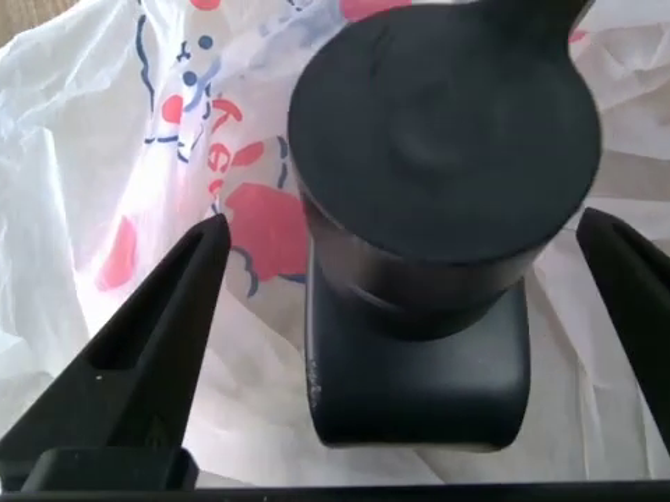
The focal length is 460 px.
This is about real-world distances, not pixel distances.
Q1. How far is the point at column 274, row 172 away from the point at column 250, row 187?
A1. ~1.1 centimetres

Q2. Would you say the point at column 250, row 187 sits under 34 centimetres away from the camera?
A2. yep

Q3. What depth would a depth sensor at the camera report for the point at column 648, row 222?
A3. ~13.2 centimetres

Q4. I want to know how far the point at column 34, row 441 is from the point at column 39, row 421.
A4. ~0.3 centimetres

Q5. Work out how far the point at column 274, row 172 is from the camera's viewpoint.
A5. ~18.6 centimetres

Q6. Would you say the point at column 34, row 441 lies more than 4 centimetres from where the camera is?
A6. yep

Q7. What's the distance to the point at column 60, row 145 from the camera position?
A7. ~13.7 centimetres

Q8. Guess how far the point at column 39, row 421 is from the lens.
A8. ~6.8 centimetres

